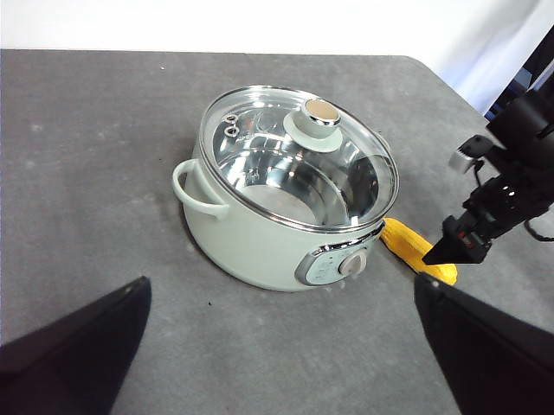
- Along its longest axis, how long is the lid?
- 231 mm
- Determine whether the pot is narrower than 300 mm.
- yes
